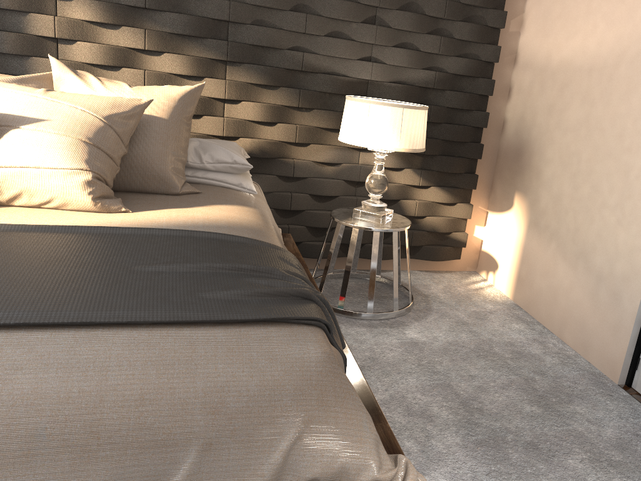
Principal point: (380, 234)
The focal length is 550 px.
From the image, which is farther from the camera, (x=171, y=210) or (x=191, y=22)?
(x=191, y=22)

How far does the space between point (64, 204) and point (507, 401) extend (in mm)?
1844

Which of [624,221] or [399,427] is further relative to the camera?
[624,221]

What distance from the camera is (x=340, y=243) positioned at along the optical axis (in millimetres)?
3453

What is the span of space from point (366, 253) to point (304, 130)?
869 millimetres

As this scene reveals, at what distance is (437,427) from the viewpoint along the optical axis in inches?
80.4

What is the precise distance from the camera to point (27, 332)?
1.17 m

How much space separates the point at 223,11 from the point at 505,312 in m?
2.25

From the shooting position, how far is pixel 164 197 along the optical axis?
7.50 ft

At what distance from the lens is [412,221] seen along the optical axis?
3569 mm

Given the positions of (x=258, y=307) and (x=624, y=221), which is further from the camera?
(x=624, y=221)

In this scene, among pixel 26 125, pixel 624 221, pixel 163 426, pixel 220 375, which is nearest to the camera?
pixel 163 426

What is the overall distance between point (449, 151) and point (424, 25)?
773 millimetres

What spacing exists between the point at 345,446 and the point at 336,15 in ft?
8.05

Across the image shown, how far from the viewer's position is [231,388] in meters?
1.18

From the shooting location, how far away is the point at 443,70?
3.32m

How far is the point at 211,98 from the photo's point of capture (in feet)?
9.74

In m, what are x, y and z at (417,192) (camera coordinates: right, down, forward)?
(0.24, -0.27, 3.52)

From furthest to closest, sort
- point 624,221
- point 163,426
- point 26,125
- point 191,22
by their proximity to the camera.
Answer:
1. point 191,22
2. point 624,221
3. point 26,125
4. point 163,426

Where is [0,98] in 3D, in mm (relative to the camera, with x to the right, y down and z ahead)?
(-1350, -486, 1954)

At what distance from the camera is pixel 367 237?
3481mm

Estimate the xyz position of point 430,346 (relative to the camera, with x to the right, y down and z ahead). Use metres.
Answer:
(0.24, 0.54, 2.67)

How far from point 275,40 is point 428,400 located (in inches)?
79.2
